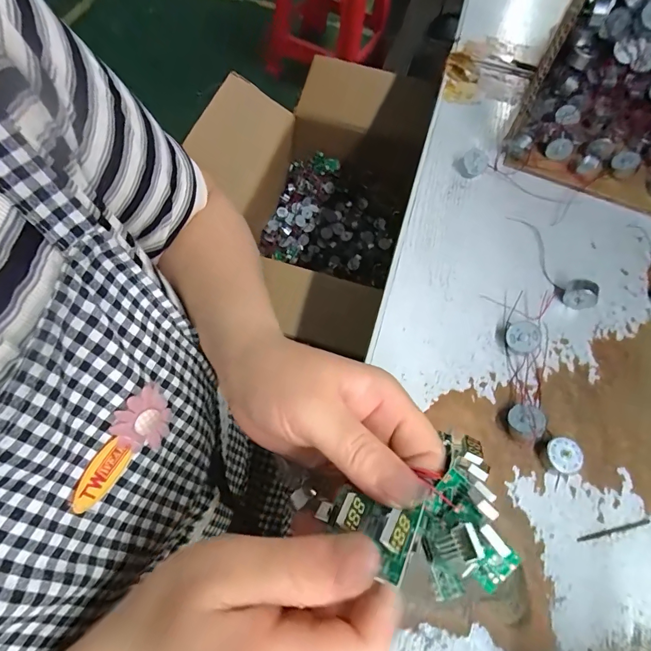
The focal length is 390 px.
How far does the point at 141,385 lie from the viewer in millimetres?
213

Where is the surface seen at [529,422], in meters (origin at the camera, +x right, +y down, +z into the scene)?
(0.139, 0.066, 0.263)

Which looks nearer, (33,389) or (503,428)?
(33,389)

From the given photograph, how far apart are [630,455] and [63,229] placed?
37.3 cm

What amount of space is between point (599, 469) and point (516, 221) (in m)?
0.218

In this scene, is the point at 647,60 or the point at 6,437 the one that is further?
the point at 647,60

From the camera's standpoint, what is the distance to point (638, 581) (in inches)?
9.34

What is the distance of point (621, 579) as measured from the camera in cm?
23.8

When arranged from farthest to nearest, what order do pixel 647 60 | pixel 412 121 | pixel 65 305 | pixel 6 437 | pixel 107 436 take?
pixel 412 121 > pixel 647 60 > pixel 107 436 > pixel 65 305 > pixel 6 437

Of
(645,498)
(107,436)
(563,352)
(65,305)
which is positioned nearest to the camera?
(65,305)

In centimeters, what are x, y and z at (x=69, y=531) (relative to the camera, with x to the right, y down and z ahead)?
(-12.9, 10.4, 19.6)

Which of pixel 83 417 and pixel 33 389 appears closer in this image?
pixel 33 389

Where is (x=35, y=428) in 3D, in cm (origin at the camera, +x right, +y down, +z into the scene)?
(-12.7, 4.5, 16.9)

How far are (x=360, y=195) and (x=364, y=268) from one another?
0.636 ft

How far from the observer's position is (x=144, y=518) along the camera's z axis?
0.234 meters

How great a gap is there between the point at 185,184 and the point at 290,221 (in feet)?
1.614

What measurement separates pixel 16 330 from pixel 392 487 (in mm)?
174

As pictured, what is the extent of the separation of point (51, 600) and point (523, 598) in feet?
0.833

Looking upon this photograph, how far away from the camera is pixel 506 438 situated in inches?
10.71

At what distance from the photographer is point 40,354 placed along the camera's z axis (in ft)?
0.543

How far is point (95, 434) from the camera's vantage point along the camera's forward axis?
0.203 m

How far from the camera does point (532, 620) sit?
0.226 meters

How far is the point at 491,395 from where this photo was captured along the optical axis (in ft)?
0.942
